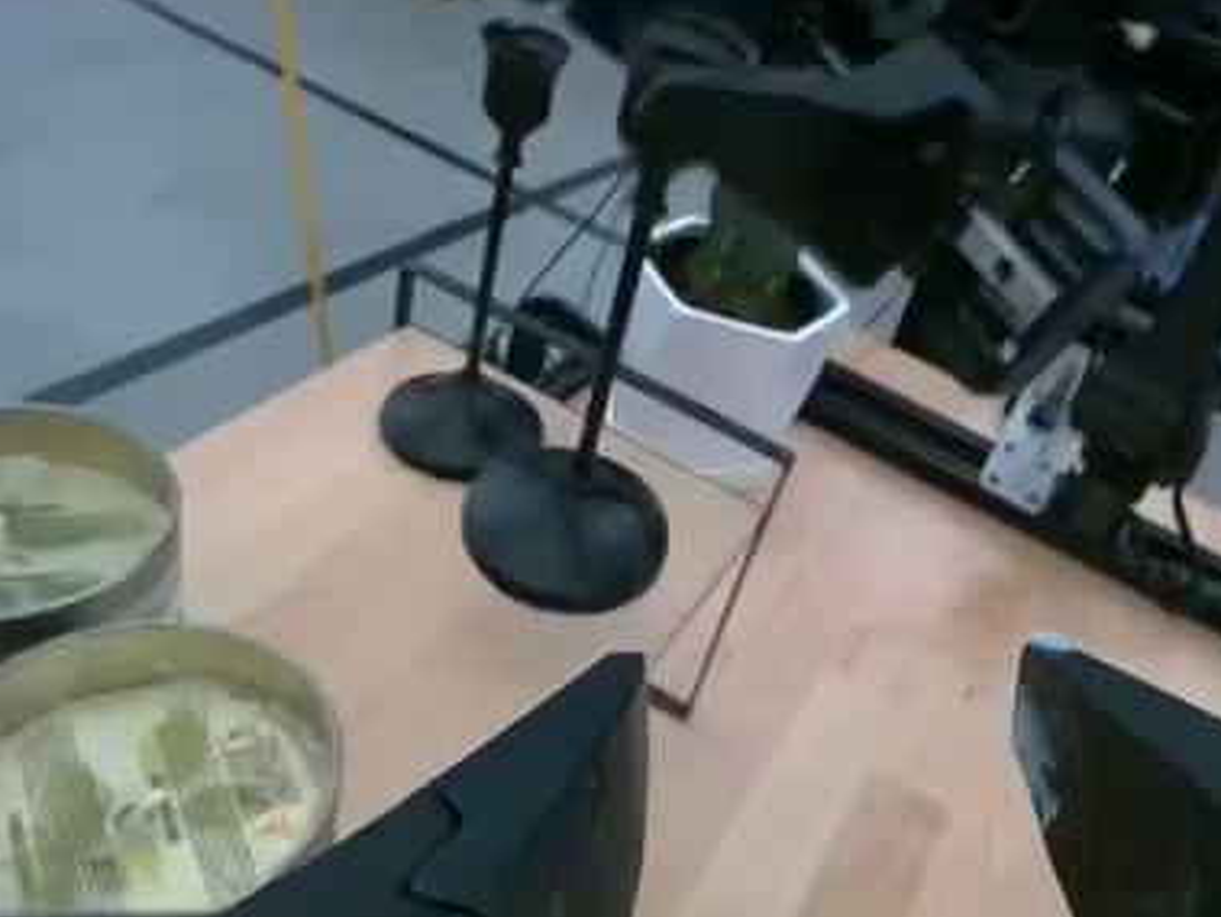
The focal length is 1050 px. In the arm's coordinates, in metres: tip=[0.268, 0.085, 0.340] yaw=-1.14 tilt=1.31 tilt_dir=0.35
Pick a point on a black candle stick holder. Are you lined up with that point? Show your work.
Black candle stick holder: at (566, 518)
Where the gripper would land if lowered straight down: below the picture
Error right in the picture ≈ -0.025 m
Error up in the picture ≈ 0.197 m
Picture right, in the arm's axes = (cos(yaw), sin(yaw)) = (cos(-1.14), sin(-1.14)) = (0.418, -0.909)
Picture up, in the arm's axes = (-sin(yaw), cos(yaw)) = (0.909, 0.418)
Move = error right × picture right + error up × picture up = -0.025 × (0.418, -0.909) + 0.197 × (0.909, 0.418) = (0.169, 0.105) m
Goal = tip + move = (0.268, 0.085) + (0.169, 0.105) = (0.437, 0.190) m
Distance to move = √(0.169² + 0.105²) = 0.199 m
Lined up (within 0.02 m)? 0.199 ≥ 0.02, so no
